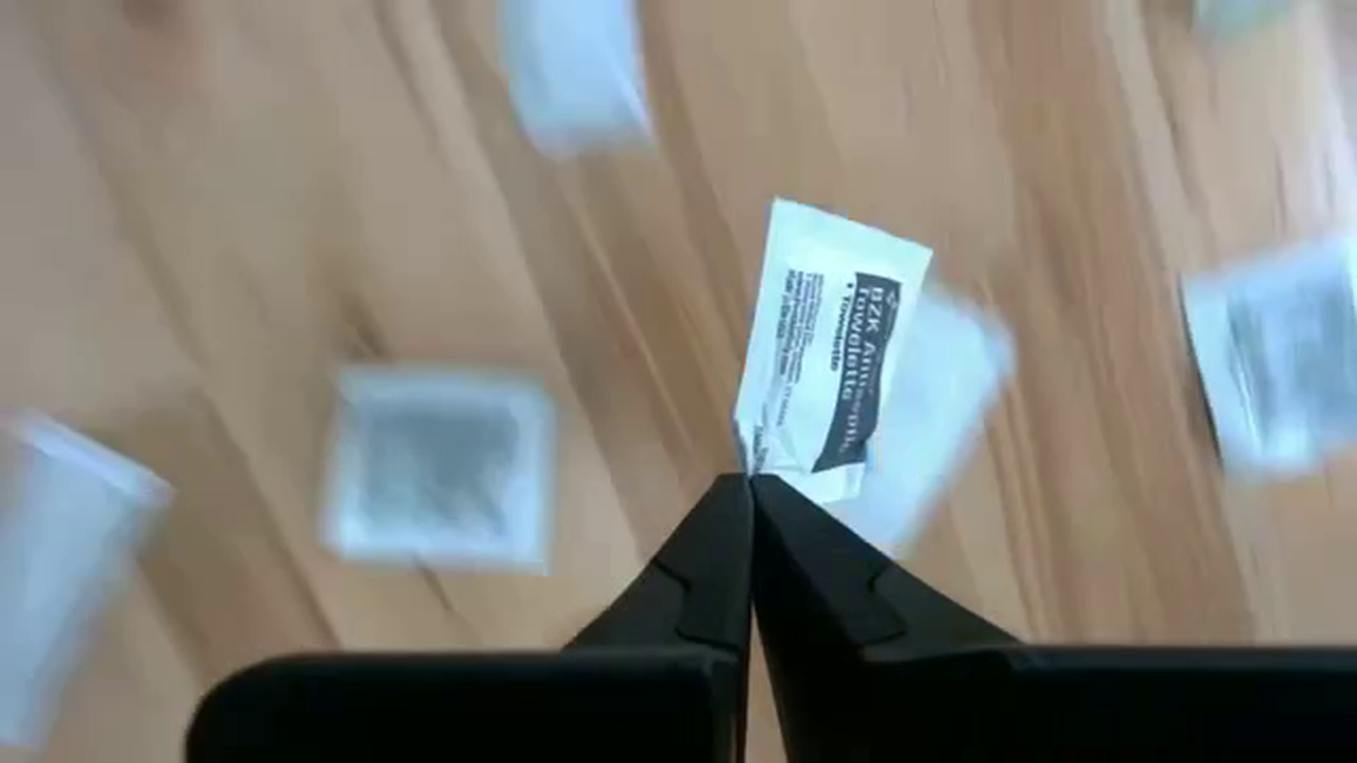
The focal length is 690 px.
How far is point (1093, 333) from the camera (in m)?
0.19
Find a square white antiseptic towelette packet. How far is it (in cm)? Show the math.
Pixel: (1269, 310)
Opposite edges: (1267, 260), (1309, 470)
Apparent size = sqrt((1309 - 1267)^2 + (470 - 260)^2) = 214 px
Real size: about 6.4 cm
Distance from the camera = focal length * real size / apparent size = 690 * 6.4 / 214 = 20.6 cm
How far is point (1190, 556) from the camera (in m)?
0.20
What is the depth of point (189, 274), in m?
0.18
